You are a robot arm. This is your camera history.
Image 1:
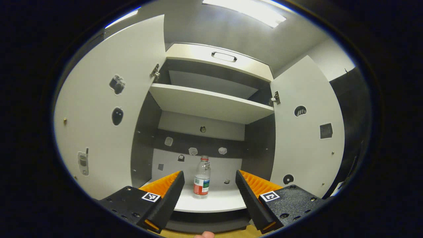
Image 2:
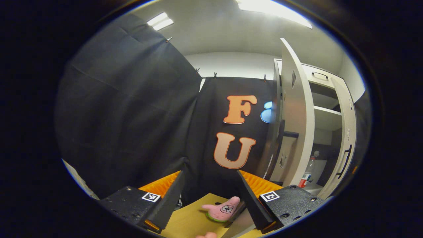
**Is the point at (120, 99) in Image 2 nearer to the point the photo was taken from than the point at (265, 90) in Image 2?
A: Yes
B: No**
A: Yes

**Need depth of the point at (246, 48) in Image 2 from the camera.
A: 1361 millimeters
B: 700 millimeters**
A: 1361 millimeters

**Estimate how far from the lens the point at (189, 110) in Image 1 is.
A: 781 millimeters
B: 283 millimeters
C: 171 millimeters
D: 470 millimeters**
D: 470 millimeters

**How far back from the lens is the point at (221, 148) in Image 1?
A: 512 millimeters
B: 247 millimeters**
A: 512 millimeters

